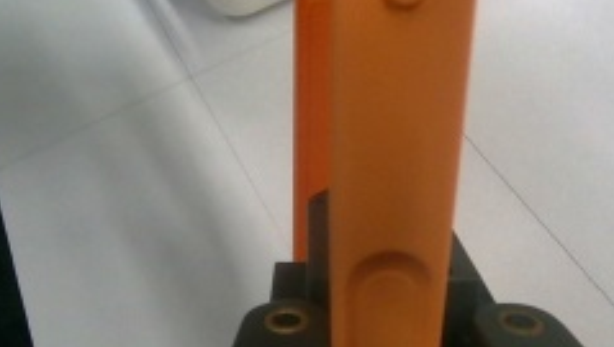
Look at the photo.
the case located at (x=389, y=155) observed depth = 2.3 in.
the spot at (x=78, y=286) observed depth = 9.2 in.
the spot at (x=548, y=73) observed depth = 10.2 in.
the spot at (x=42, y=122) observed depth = 11.3 in.
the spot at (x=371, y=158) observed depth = 2.3 in.
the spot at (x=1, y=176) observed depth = 10.7 in.
